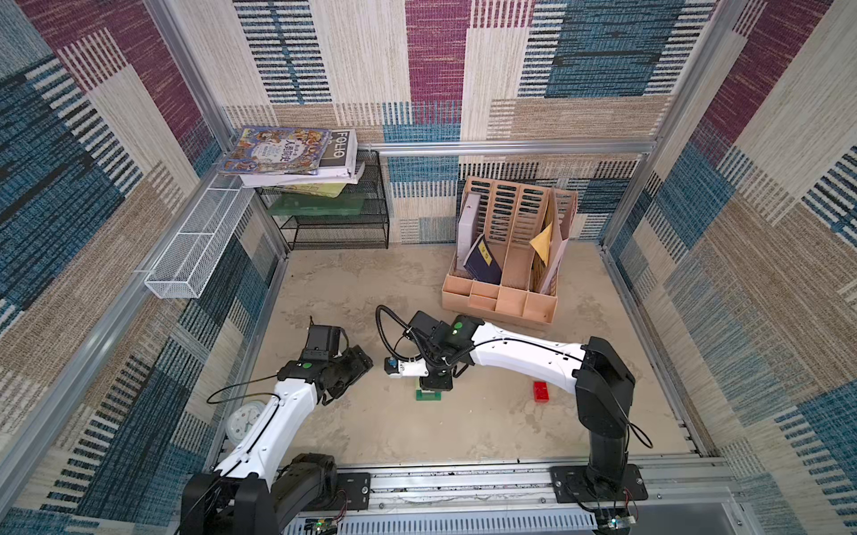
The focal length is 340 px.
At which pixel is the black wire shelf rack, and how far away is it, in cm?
(356, 214), 95.2 cm
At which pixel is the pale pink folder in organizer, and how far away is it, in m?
(548, 286), 0.952 m
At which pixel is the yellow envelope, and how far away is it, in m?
(541, 244), 0.880 m
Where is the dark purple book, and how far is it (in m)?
(481, 262), 1.043 m
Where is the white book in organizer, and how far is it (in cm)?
(468, 222), 99.2 cm
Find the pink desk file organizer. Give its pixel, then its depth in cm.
(512, 239), 118.0 cm
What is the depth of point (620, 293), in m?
1.12
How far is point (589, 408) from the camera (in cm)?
46.8
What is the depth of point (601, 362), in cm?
47.7
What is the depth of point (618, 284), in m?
1.17
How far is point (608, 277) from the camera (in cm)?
114.2
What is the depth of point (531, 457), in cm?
80.3
